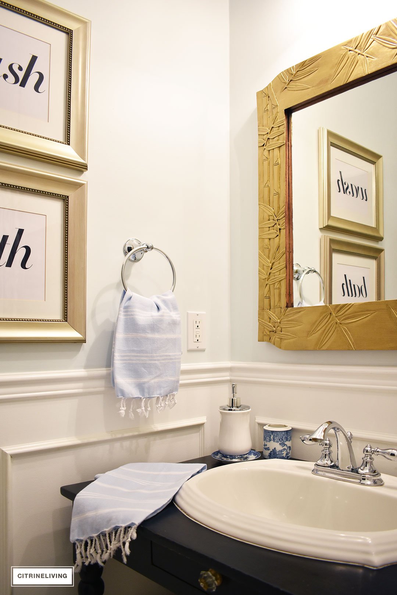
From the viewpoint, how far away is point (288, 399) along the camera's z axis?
4.23ft

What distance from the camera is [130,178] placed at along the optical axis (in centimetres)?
126

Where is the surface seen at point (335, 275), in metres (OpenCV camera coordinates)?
(0.35, -0.06, 1.16)

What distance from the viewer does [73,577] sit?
3.55 feet

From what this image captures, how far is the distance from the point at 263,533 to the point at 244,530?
0.03 meters

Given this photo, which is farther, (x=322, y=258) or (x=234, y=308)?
(x=234, y=308)

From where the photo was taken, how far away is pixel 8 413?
3.30ft

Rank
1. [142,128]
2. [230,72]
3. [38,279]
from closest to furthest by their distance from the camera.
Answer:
[38,279]
[142,128]
[230,72]

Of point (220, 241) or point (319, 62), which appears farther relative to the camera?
point (220, 241)

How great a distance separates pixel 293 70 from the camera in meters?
1.29

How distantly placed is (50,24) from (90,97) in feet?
0.59

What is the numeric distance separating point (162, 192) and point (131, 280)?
29cm

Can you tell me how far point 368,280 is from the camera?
1098mm

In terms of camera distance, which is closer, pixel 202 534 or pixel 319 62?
pixel 202 534

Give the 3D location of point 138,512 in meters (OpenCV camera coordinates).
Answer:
(-0.11, 0.40, 0.85)

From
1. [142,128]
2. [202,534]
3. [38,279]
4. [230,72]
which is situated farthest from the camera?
[230,72]

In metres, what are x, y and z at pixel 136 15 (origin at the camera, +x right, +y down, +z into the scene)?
(-0.18, -0.80, 1.30)

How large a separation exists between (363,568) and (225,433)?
588 millimetres

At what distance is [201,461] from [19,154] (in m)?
0.88

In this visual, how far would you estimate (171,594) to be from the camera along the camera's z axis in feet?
4.00

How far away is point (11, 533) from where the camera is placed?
0.99 m

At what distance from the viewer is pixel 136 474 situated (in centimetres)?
105

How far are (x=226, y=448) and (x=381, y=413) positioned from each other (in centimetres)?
40
